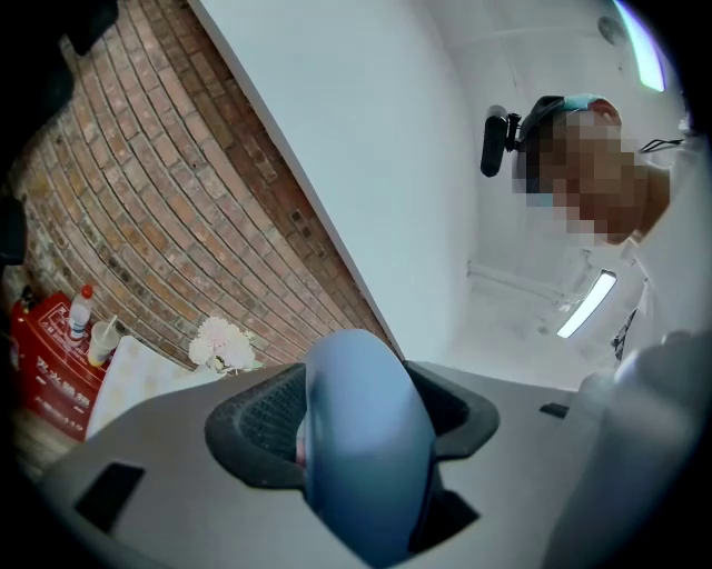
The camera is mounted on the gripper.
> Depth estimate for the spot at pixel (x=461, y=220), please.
The spot at pixel (x=461, y=220) appears at a camera distance of 1.38 m.
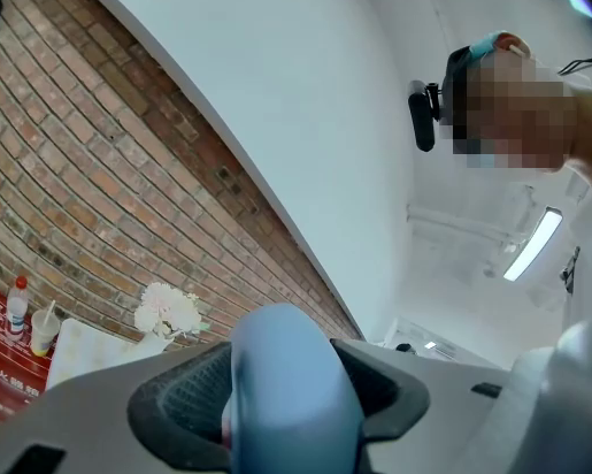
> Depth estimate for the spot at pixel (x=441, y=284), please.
The spot at pixel (x=441, y=284) appears at a camera distance of 2.42 m.
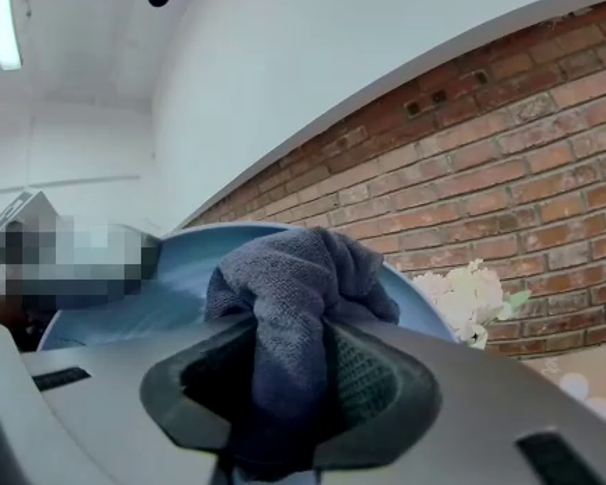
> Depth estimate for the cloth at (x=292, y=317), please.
The cloth at (x=292, y=317) appears at a camera distance of 0.09 m.
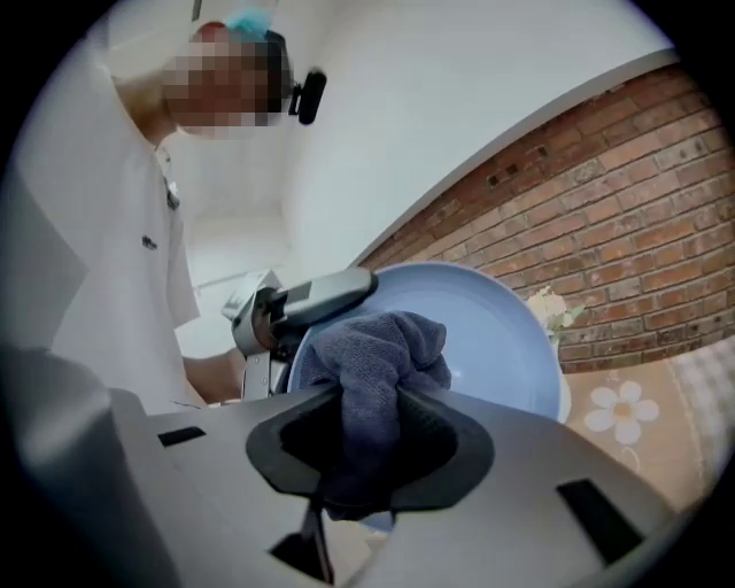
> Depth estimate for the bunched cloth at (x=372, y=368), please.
The bunched cloth at (x=372, y=368) appears at a camera distance of 0.09 m.
